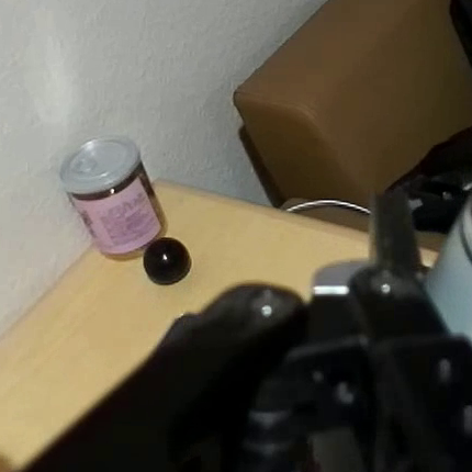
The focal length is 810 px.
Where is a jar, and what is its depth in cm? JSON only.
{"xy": [107, 182], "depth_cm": 83.9}
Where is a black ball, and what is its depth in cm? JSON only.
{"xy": [165, 254], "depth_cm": 85.5}
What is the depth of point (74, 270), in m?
0.904
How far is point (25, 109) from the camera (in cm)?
82.2
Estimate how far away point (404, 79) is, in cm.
106.6
